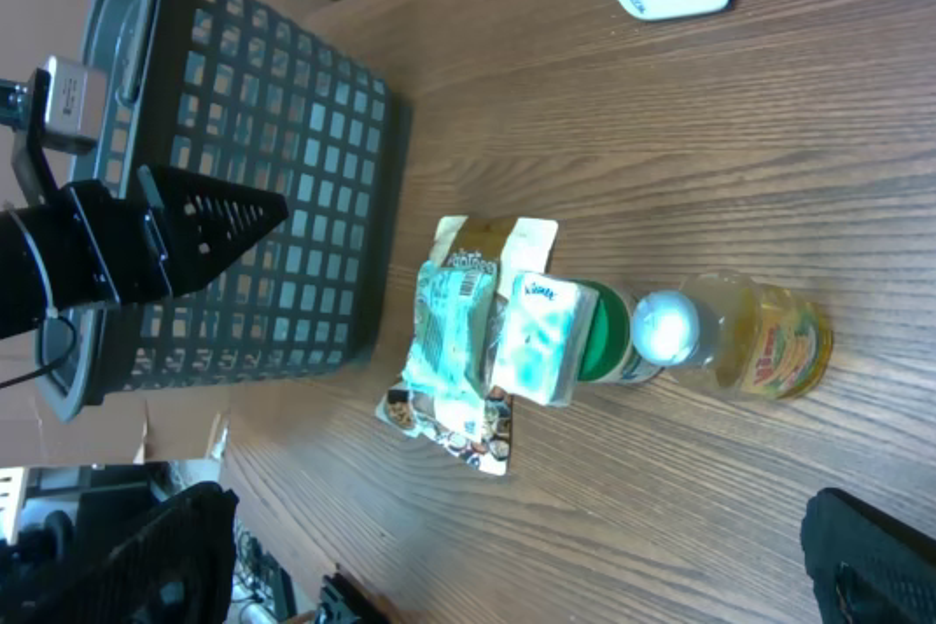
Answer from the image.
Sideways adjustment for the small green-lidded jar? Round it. Centering the tool tip on the small green-lidded jar calls for a sideways translation of 5 cm right.
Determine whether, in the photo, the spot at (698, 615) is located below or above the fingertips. In the photo, the spot at (698, 615) is below the fingertips.
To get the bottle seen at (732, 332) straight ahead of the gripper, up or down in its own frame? In the gripper's frame, pointing straight at the bottle seen at (732, 332) requires the gripper to move down.
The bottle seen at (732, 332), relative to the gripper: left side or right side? The bottle seen at (732, 332) lies to the gripper's right.
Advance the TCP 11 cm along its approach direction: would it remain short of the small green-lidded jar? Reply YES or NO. YES
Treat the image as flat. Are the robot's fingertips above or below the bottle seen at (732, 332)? The robot's fingertips appear below the bottle seen at (732, 332) in the image.
